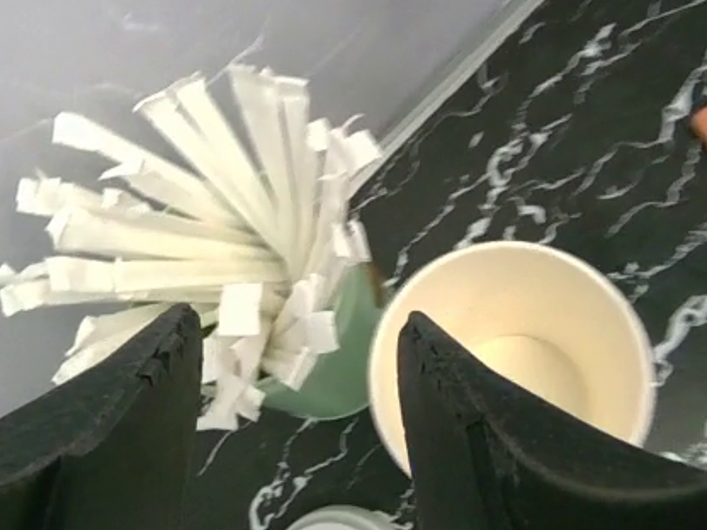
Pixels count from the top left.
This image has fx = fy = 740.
Operator: What is the depth value of the spot at pixel column 524, row 355, in millimetres?
Robot: 340 millimetres
Operator: Is the spot at pixel column 267, row 467 nearer to the point the photo was taken from than the spot at pixel column 265, row 155?
Robot: no
Operator: I need to know which of the spot at pixel column 276, row 31 and the spot at pixel column 332, row 428 is farther from the camera.
Robot: the spot at pixel column 332, row 428
